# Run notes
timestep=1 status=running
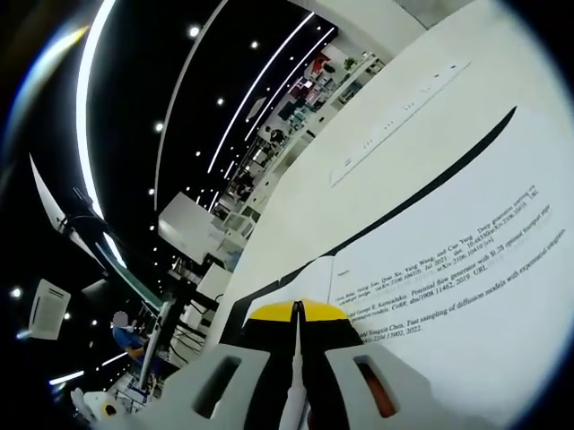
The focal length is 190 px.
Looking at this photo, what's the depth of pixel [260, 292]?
28.6 cm.
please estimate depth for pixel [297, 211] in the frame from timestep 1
38.0 cm.
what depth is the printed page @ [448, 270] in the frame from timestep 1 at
6.6 cm.
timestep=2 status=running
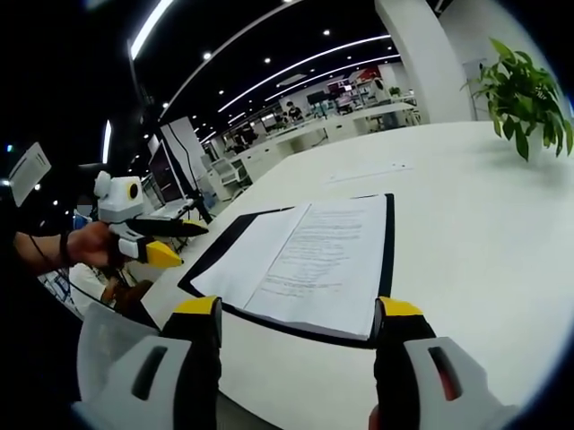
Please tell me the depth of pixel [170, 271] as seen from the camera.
50.5 cm.
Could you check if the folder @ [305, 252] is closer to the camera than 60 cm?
Yes.
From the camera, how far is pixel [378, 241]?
27.3 cm.
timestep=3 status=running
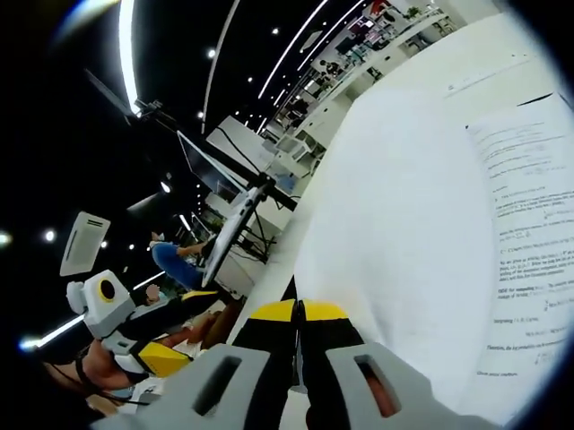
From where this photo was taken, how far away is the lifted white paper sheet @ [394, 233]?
18.2 cm.
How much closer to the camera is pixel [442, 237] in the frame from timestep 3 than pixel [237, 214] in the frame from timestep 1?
294.3 cm.
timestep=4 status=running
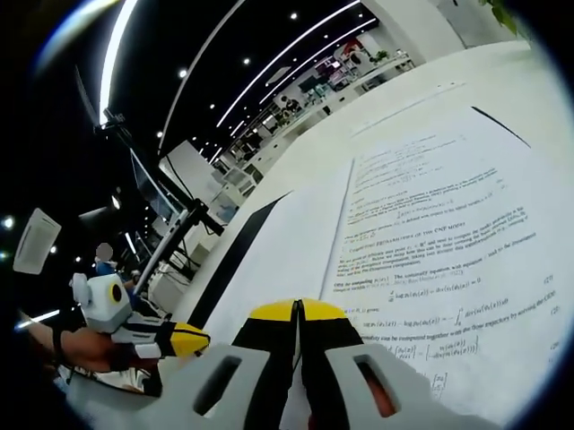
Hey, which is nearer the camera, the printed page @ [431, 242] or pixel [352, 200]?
The printed page @ [431, 242].
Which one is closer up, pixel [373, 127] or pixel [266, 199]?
Pixel [373, 127].
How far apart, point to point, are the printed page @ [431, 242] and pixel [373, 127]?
30.6 cm.
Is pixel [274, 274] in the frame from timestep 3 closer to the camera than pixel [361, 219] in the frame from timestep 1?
No.
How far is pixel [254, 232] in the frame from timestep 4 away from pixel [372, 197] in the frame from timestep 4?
23.8 cm.
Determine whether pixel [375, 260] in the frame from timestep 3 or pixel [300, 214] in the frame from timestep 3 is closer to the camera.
Pixel [375, 260] in the frame from timestep 3.
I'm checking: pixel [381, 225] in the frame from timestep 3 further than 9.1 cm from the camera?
Yes.
